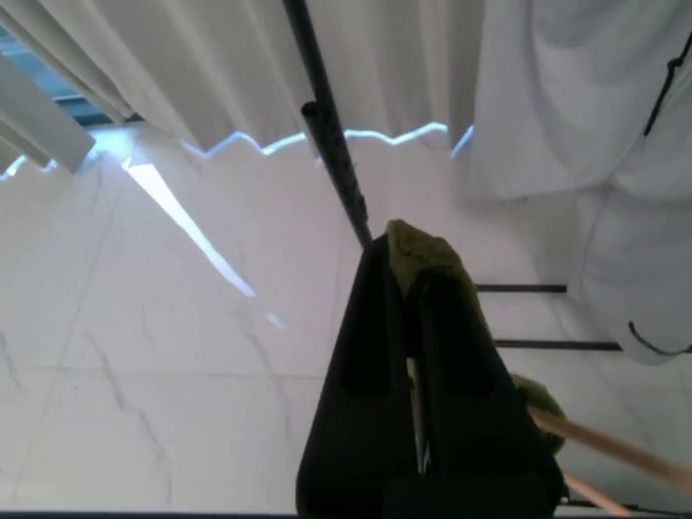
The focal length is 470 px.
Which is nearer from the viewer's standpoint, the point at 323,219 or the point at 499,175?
the point at 499,175

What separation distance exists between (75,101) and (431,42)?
1240mm

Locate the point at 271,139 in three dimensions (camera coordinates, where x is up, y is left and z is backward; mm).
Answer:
(388, 237, -1522)

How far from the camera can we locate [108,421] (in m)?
1.22

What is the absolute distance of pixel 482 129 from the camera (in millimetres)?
758

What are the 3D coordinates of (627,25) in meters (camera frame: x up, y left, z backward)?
(0.237, -0.285, -0.462)

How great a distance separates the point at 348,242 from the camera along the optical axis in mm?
1324

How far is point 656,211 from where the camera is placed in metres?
0.57

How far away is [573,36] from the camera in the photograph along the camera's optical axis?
0.52 metres

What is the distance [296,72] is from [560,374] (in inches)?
39.47

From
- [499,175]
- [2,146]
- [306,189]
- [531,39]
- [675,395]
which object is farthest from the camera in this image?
[2,146]

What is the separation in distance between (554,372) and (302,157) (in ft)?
3.11

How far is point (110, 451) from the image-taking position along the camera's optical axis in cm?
118.4

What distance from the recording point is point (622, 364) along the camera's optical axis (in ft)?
3.42

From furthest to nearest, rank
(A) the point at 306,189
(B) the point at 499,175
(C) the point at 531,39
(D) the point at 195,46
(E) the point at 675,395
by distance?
1. (A) the point at 306,189
2. (D) the point at 195,46
3. (E) the point at 675,395
4. (B) the point at 499,175
5. (C) the point at 531,39

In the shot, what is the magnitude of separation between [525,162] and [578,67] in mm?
195

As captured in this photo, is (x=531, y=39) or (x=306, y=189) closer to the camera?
(x=531, y=39)

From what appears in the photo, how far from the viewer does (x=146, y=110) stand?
1502mm

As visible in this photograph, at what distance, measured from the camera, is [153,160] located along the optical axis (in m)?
1.60

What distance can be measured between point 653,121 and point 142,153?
1.55 m

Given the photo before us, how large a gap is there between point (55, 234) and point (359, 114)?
3.453ft

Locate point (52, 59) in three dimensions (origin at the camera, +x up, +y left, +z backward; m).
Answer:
(0.575, 0.842, -1.361)

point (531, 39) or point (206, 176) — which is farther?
point (206, 176)
